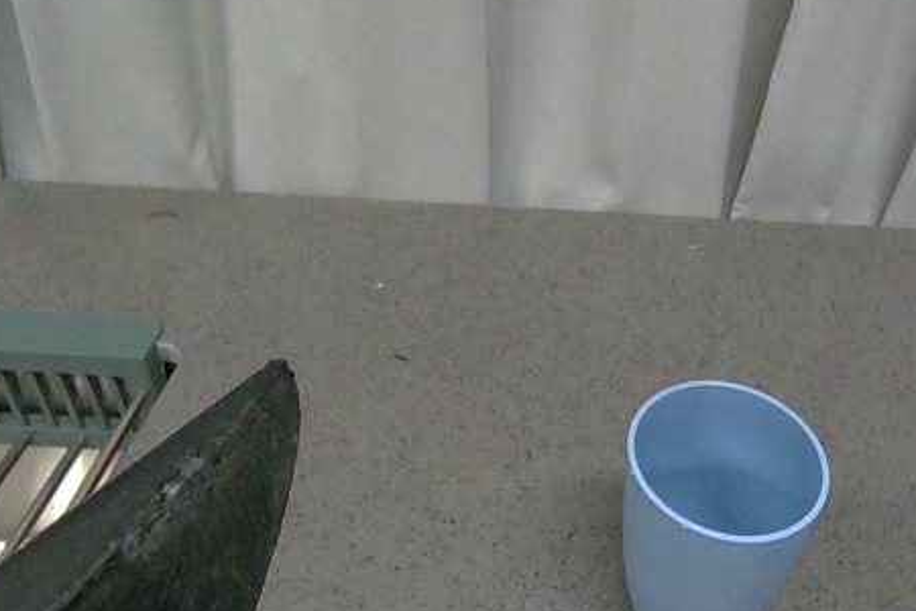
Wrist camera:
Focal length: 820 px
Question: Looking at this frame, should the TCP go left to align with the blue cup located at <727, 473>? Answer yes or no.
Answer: no

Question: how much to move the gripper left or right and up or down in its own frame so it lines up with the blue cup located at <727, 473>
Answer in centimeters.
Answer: You'd move 6.9 cm to the right and 20.6 cm down.

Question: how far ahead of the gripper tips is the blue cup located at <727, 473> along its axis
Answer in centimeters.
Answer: 19.0 cm from the fingertips.

